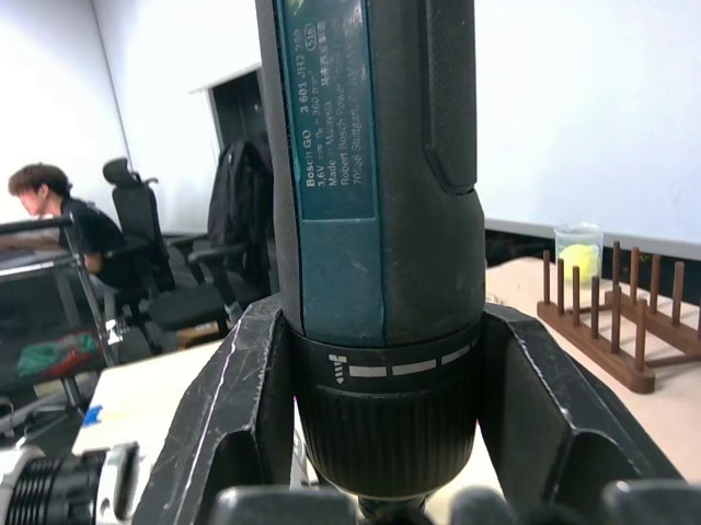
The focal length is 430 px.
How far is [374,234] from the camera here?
0.219 feet

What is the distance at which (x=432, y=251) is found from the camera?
0.068 metres

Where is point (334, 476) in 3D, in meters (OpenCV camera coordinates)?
(-0.004, 0.043, 0.085)

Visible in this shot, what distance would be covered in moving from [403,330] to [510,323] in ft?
0.069

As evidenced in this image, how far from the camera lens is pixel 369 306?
69 mm

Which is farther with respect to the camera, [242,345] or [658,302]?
[658,302]

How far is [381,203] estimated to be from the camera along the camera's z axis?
0.066m

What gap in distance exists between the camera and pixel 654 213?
78.8 centimetres

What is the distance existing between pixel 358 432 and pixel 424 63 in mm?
62

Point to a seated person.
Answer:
(55,208)

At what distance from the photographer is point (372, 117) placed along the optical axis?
0.064m

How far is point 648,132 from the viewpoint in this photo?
2.589ft

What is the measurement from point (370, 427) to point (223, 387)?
28 mm

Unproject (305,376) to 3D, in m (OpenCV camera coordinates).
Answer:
(-0.009, 0.021, 0.077)

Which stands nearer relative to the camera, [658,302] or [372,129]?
[372,129]

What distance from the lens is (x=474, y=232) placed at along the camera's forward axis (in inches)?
2.88

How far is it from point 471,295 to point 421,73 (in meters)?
0.037

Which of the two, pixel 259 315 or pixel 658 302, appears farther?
pixel 658 302
